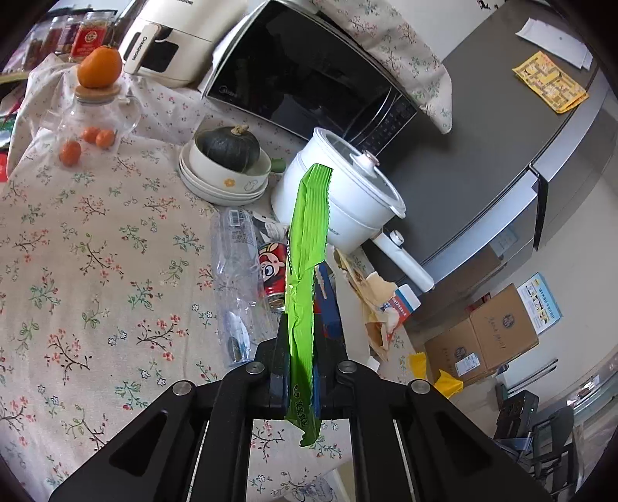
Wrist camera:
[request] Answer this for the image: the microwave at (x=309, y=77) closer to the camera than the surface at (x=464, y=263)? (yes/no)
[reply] yes
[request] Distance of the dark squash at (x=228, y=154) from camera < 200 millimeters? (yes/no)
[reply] no
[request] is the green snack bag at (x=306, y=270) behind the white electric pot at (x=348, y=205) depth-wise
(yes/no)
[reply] no
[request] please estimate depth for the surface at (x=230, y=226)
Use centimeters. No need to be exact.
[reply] The camera is 35 centimeters from the surface at (x=230, y=226).
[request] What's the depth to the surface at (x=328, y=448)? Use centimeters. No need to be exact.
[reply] Close to 23 centimeters.
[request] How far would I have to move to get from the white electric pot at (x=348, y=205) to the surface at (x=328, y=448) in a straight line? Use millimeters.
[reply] It's about 360 millimeters.
